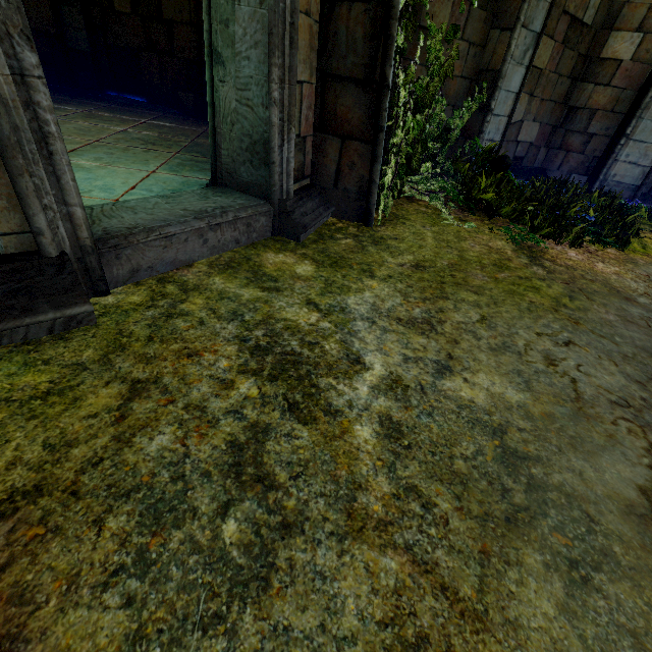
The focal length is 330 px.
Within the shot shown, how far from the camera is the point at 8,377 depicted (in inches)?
60.4

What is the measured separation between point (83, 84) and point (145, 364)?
9822 millimetres

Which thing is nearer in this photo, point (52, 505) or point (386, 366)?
point (52, 505)

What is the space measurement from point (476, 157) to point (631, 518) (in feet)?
15.5

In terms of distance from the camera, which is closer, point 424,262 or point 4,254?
point 4,254

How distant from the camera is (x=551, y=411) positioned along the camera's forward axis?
181 centimetres

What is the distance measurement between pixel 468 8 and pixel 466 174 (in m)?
2.90

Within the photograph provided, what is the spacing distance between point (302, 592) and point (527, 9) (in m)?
7.61

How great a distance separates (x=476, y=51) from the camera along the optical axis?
18.0ft

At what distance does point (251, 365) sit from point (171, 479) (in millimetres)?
725

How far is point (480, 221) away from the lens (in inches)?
172

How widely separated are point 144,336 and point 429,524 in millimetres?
1748

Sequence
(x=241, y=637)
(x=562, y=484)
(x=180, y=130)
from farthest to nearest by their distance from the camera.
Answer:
(x=180, y=130) > (x=562, y=484) > (x=241, y=637)

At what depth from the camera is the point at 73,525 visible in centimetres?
108

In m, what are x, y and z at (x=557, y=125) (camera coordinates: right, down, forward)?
(5.52, -4.77, 7.76)

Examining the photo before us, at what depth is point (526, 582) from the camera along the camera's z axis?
1.13m

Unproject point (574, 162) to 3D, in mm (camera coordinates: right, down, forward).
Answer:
(6040, -3981, 7938)

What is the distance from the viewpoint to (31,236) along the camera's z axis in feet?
5.83

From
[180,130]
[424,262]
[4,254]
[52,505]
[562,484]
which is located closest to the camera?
[52,505]

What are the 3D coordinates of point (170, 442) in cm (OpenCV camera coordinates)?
(-66, 50, 139)

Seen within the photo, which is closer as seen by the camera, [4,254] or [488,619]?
[488,619]

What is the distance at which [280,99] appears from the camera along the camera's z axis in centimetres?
271

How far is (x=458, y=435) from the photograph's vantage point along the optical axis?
161 centimetres
